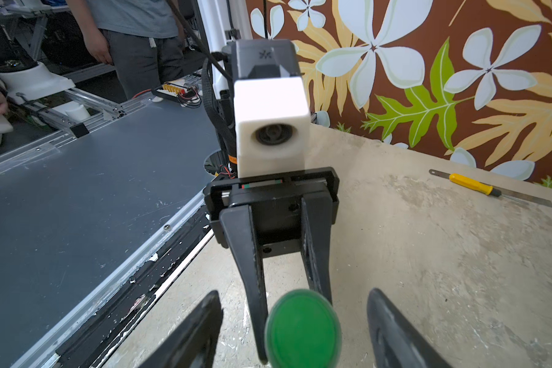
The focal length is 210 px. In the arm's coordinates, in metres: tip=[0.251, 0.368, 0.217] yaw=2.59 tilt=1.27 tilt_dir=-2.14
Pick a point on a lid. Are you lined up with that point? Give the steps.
Lid: at (302, 328)
Going straight down, the gripper lands at: (294, 301)
Offset right in the picture: about 0.004 m
Offset up in the picture: about -0.010 m
Picture right, in the arm's axes = (cos(yaw), sin(yaw)) = (cos(2.59), sin(2.59)) = (-0.852, 0.524)
Picture up, in the arm's axes = (-sin(yaw), cos(yaw)) = (-0.524, -0.852)
Move = offset right * picture right + offset up * picture up = 0.004 * (-0.852, 0.524) + (-0.010) * (-0.524, -0.852) = (0.002, 0.011) m
Target = tip + move = (0.251, 0.368) + (0.002, 0.011) = (0.253, 0.379) m
Length of the move = sqrt(0.002^2 + 0.011^2) = 0.011 m
Lined up (within 0.02 m)? 0.011 < 0.02, so yes
